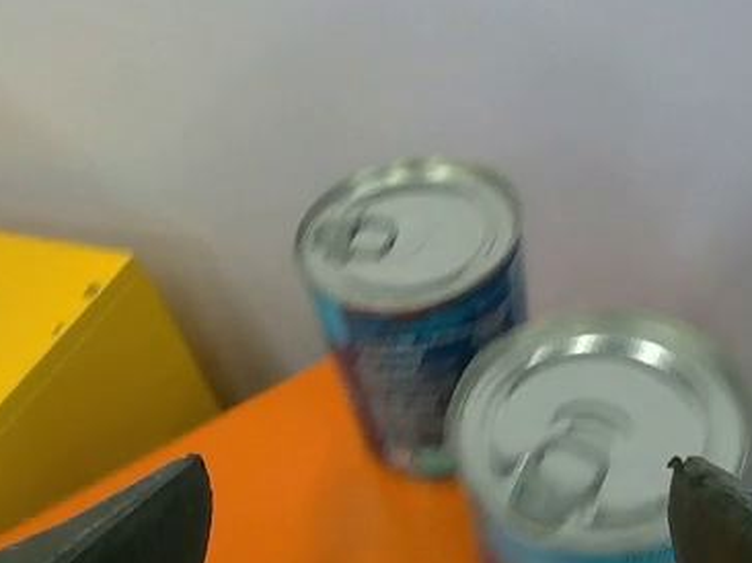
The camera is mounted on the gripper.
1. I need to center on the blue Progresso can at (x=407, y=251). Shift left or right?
left
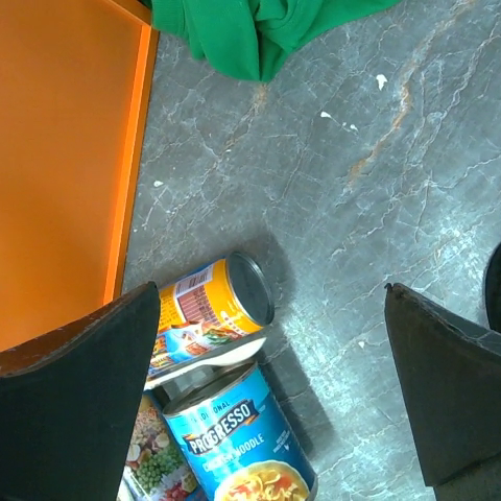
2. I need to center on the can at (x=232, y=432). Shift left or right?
left
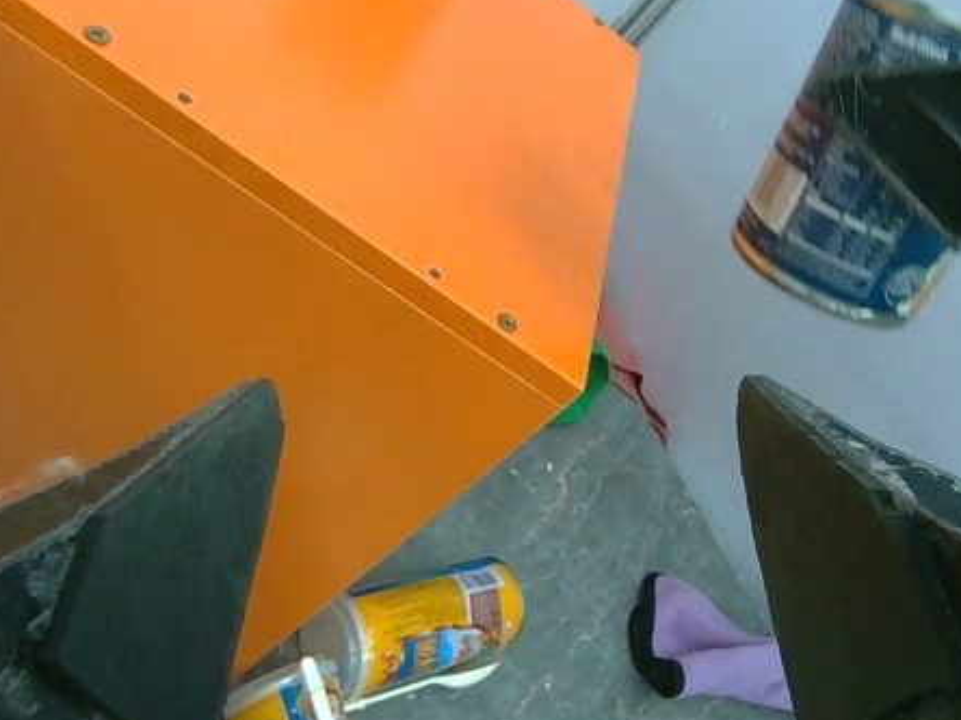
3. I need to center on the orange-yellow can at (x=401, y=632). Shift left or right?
left
